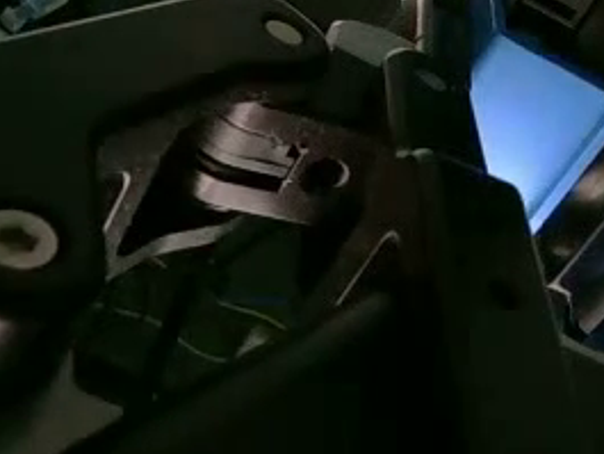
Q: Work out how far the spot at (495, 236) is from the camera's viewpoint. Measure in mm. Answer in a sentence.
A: It's 89 mm away.
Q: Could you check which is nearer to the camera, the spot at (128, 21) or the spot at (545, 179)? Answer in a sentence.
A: Pretty sure it's the spot at (128, 21).
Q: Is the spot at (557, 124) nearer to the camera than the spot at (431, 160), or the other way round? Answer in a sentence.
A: The spot at (431, 160) sits closer.
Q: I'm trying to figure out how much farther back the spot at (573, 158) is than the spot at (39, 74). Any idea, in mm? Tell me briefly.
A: 44 mm more distance.
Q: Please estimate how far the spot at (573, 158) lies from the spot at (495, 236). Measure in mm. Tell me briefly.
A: Just about 49 mm.
